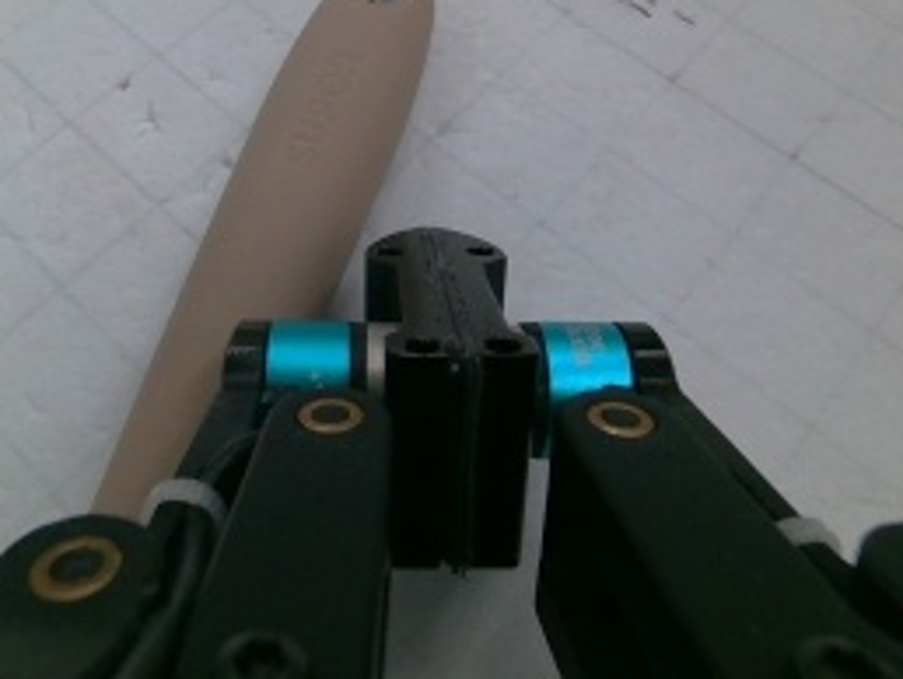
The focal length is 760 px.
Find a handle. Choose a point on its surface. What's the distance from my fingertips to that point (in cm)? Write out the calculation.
Where the fingertips would meet: at (418, 308), depth ≈ 11.4 cm
Handle: at (334, 110), depth ≈ 10.3 cm
Forward = object depth − fingertip depth = 10.3 − 11.4 = -1.1 cm
Right of the fingertips ≈ -1.2 cm
Down from the fingertips ≈ -2.8 cm
Total distance = √(forward² + right² + down²) = √((-1.1)² + (-1.2)² + (-2.8)²) = 3.2 cm
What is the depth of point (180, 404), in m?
0.09
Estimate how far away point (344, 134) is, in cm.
10.2
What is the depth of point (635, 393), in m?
0.07
